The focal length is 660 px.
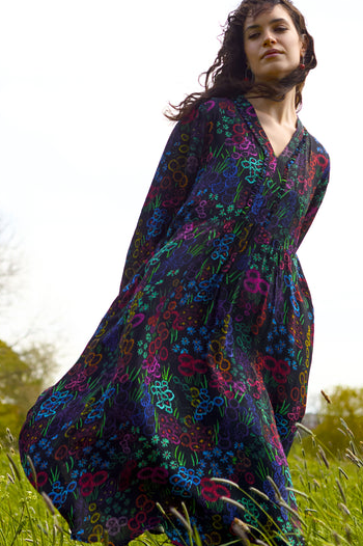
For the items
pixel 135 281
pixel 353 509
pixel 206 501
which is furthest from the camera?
pixel 353 509

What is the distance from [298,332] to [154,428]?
2.54 ft

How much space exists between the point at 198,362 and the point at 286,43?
4.93 ft

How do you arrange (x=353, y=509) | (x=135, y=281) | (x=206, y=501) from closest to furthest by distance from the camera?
1. (x=206, y=501)
2. (x=135, y=281)
3. (x=353, y=509)

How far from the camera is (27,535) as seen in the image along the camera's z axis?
305cm

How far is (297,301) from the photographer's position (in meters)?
2.58

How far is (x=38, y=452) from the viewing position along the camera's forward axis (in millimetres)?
2180

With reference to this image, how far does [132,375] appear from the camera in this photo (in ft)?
6.88

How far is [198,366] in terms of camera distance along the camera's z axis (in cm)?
219

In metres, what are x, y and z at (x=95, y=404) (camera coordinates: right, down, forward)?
(-0.28, 0.43, 2.16)

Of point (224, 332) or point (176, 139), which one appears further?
point (176, 139)

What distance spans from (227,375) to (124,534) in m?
0.59

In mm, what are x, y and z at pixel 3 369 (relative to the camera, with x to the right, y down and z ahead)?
(-4138, 2231, 15411)

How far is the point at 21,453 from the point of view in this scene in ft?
7.38

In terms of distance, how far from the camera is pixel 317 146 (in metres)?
2.99

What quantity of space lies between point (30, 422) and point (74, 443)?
0.74 ft

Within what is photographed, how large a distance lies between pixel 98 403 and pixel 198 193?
2.90ft

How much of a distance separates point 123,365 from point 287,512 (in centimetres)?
69

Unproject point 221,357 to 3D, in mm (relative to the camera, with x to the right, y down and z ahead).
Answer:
(134, 283, 2211)

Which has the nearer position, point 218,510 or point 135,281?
point 218,510

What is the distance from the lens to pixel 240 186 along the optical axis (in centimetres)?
249

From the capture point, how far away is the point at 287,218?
8.48ft

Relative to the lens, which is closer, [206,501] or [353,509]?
[206,501]
